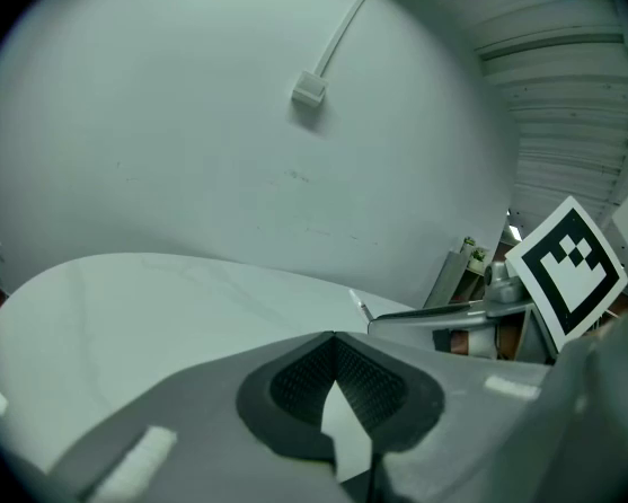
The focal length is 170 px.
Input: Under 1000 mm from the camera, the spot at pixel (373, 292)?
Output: Yes
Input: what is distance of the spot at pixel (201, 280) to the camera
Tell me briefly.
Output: Roughly 370 mm from the viewpoint.
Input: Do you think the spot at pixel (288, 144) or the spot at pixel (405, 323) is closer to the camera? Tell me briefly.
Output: The spot at pixel (405, 323), it seems.
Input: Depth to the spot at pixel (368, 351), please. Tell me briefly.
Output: About 78 mm.
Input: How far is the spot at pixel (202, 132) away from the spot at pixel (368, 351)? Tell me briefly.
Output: About 590 mm.
